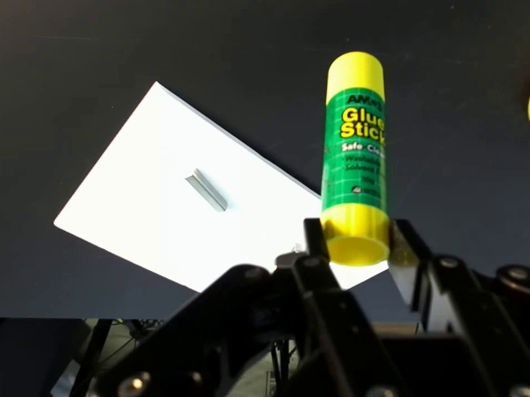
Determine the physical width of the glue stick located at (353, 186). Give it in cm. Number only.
2.6
